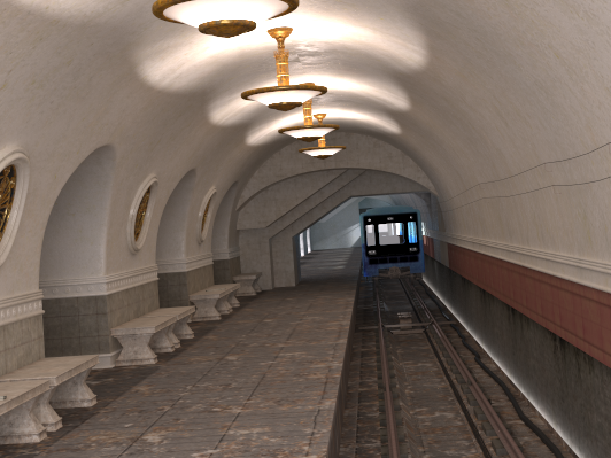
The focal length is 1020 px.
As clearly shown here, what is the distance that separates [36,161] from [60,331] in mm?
4268

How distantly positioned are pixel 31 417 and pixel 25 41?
333 centimetres

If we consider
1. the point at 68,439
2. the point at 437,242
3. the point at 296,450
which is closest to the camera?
the point at 296,450

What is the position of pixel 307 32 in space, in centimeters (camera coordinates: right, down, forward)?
(2, -234, 1200)

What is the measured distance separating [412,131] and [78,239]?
816cm

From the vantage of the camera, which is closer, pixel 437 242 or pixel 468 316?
pixel 468 316

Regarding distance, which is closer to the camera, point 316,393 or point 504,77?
point 504,77

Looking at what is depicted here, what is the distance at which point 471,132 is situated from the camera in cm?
1387

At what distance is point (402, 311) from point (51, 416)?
22095mm

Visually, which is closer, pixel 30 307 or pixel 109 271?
pixel 30 307

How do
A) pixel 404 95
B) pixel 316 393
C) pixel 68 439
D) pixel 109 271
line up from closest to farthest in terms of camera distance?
pixel 68 439 < pixel 316 393 < pixel 109 271 < pixel 404 95

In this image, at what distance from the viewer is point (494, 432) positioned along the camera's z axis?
496 inches

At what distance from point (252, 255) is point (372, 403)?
1286 centimetres

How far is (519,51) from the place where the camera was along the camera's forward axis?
8246 millimetres

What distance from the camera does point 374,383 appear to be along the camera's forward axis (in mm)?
17190

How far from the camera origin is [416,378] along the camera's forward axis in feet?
59.8

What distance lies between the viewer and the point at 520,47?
8.13m

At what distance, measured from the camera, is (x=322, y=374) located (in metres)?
11.8

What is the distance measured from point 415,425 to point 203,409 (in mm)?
4904

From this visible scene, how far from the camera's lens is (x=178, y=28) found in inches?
407

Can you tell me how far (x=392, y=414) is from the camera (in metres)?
13.3

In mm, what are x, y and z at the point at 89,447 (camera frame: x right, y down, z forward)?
(-1815, 1825, 8673)

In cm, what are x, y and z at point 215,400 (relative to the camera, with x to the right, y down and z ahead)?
(-92, 175, 1057)
